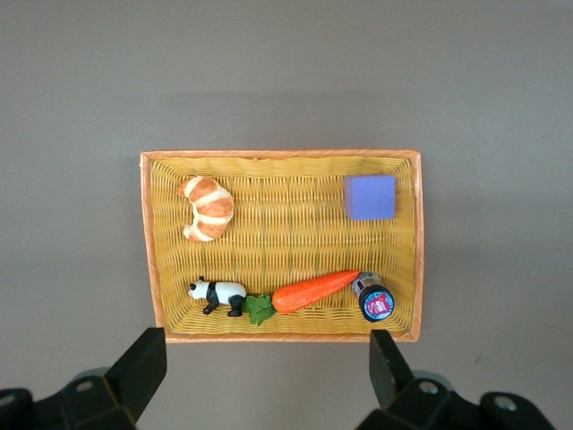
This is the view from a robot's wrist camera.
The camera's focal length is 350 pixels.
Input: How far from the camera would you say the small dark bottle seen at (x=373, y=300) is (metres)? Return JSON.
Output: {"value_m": 0.484}
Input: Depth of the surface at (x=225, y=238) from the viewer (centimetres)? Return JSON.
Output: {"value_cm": 55.6}
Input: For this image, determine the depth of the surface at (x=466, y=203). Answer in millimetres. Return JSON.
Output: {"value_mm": 559}
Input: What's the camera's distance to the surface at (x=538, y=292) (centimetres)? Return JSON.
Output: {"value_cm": 57.8}
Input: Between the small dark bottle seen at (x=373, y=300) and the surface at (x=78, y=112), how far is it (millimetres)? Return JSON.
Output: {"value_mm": 530}
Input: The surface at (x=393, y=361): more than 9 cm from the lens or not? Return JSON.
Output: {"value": true}
